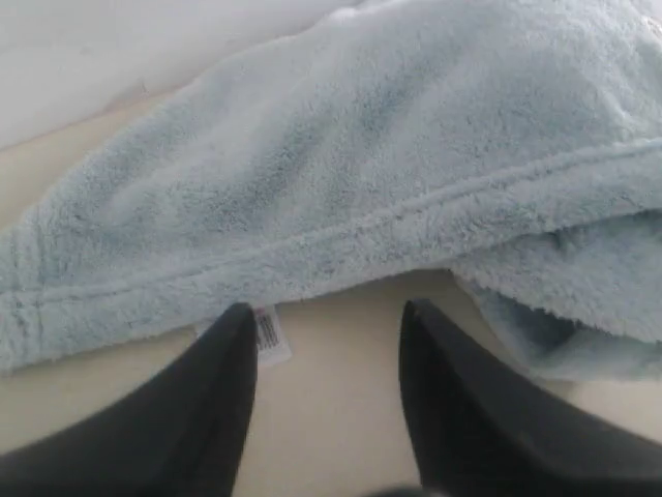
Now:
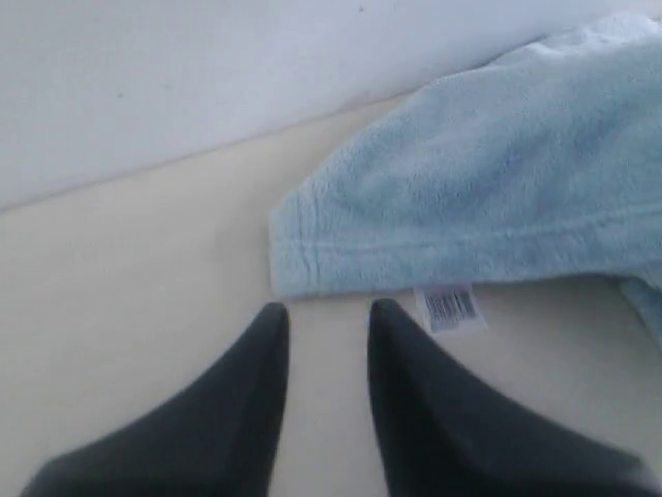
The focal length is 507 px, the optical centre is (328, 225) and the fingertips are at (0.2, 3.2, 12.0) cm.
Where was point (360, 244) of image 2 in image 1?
[108, 284]
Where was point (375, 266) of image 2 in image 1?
[127, 310]
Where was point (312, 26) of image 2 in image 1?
out of view
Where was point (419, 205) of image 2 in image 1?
[189, 221]
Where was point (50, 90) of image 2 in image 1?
out of view
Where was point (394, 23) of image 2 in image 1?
out of view
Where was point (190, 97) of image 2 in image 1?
out of view
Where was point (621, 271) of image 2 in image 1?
[435, 268]
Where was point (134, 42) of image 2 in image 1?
out of view
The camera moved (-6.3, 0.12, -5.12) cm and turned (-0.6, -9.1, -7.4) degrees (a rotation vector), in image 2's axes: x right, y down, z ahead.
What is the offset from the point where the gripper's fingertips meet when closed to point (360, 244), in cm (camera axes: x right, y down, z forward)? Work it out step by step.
Same point in image 1: (108, 284)
Lens distortion: small
Without the rotation = (108, 284) rotated by (0.6, 9.1, 7.4) degrees = (193, 253)
Parallax in x = 193 - 360 = -167 px
Pixels from centre = 193 - 328 = -135 px
Depth = (focal length * move right - pixels from centre * move ahead) / parallax = (507 * (-6.3) - (-135) * (-5.12)) / (-167) = (-3194.1 - 691.2) / (-167) = -3885.3 / (-167) = 23.3 cm
Right of the camera = (x - centre x) * depth / focal length = (360 - 328) * 23.3 / 507 = 1.5 cm
Down from the camera = (y - centre y) * depth / focal length = (244 - 225) * 23.3 / 507 = 0.9 cm
From the fingertips = (right, down, depth) - fingertips = (1.5, 0.9, 23.3) - (0.2, 3.2, 12.0) = (1.3, -2.3, 11.3) cm
Would the fingertips close on that exact spot? no
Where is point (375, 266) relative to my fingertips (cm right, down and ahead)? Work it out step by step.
Same point in image 1: (127, 310)
Lens distortion: small
Without the rotation = (127, 310) rotated by (0.6, 9.1, 7.4) degrees = (207, 280)
Parallax in x = 207 - 375 = -168 px
Pixels from centre = 207 - 328 = -121 px
Depth = (focal length * move right - pixels from centre * move ahead) / parallax = (507 * (-6.3) - (-121) * (-5.12)) / (-168) = (-3194.1 - 619.52) / (-168) = -3813.62 / (-168) = 22.7 cm
Right of the camera = (x - centre x) * depth / focal length = (375 - 328) * 22.7 / 507 = 2.1 cm
Down from the camera = (y - centre y) * depth / focal length = (266 - 225) * 22.7 / 507 = 1.8 cm
From the fingertips = (right, down, depth) - fingertips = (2.1, 1.8, 22.7) - (0.2, 3.2, 12.0) = (1.9, -1.4, 10.7) cm
Would the fingertips close on that exact spot? no
